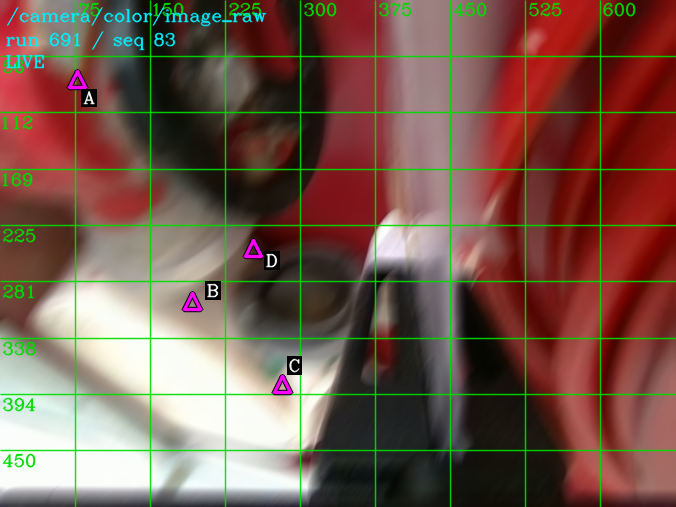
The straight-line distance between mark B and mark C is 99mm.
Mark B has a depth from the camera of 335mm.
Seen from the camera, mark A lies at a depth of 180mm.
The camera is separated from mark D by 381mm.
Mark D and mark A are 212mm apart.
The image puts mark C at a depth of 372mm.
